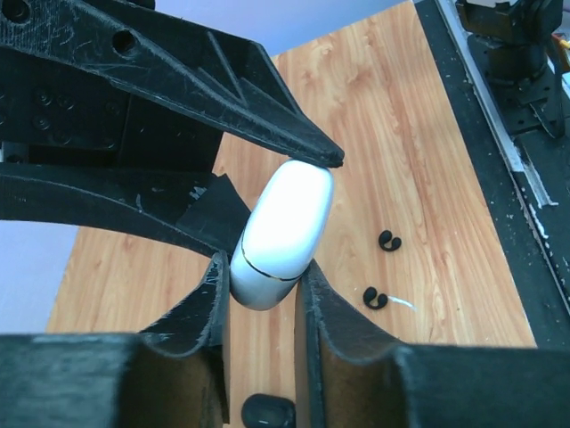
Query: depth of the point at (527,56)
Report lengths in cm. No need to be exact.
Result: 47
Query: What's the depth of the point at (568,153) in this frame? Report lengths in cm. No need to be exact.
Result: 43
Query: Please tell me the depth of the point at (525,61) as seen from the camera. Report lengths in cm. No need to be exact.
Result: 47
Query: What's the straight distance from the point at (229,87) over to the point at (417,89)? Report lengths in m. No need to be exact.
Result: 0.51
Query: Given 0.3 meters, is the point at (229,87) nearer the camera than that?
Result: yes
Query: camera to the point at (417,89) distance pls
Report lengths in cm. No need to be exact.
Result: 58
